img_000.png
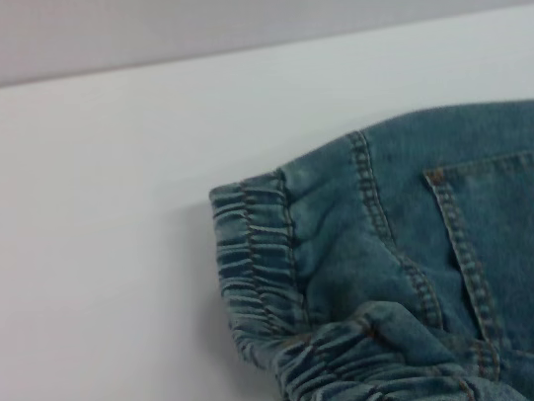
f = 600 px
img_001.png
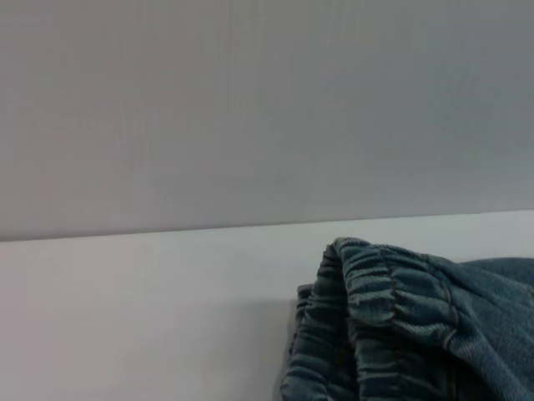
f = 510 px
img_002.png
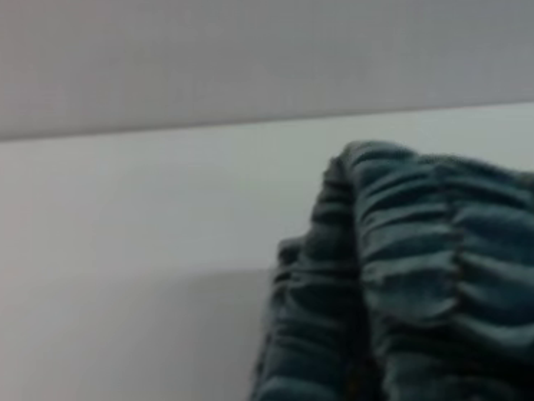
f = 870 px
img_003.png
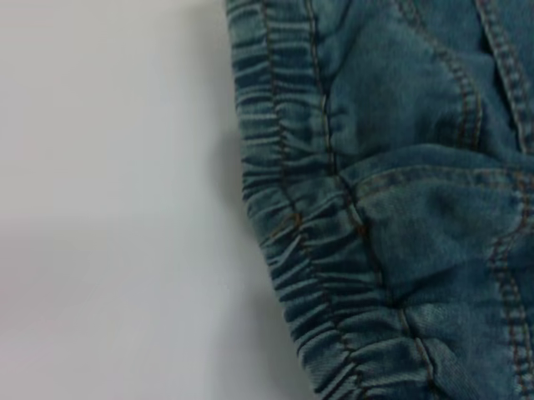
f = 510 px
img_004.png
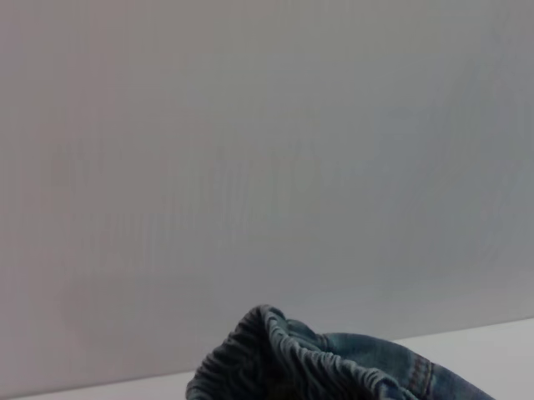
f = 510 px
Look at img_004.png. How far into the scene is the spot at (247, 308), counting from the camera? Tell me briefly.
Somewhere near 39.7 cm.
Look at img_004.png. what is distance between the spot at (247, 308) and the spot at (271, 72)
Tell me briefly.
About 18.7 cm apart.
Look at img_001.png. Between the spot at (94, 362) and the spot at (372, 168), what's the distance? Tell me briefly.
Straight line: 19.8 cm.
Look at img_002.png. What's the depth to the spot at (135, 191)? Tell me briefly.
It's roughly 28.0 cm from the lens.
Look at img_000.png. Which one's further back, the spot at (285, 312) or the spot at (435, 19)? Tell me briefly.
The more distant is the spot at (435, 19).
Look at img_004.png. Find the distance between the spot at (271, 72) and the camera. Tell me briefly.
30.0 cm or so.
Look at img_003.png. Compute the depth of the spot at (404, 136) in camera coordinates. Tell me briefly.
I'd say 23.5 cm.
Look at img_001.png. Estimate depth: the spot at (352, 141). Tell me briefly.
About 30.8 cm from the camera.
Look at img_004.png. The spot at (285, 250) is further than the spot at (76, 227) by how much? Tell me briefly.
It's 5.8 cm deeper.
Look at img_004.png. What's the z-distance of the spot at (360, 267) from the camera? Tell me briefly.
About 41.0 cm.
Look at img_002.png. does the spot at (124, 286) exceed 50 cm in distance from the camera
No.
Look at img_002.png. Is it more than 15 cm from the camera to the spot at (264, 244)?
Yes.
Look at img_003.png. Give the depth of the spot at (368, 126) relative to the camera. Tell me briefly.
24.1 cm.
